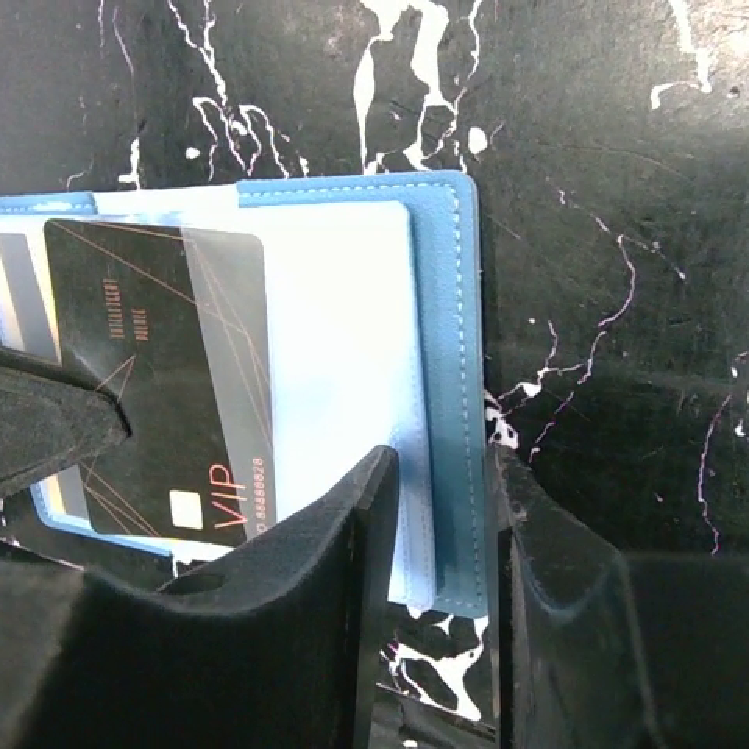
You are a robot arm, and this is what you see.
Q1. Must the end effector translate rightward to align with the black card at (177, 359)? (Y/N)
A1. N.

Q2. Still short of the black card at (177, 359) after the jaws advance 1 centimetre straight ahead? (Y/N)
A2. Y.

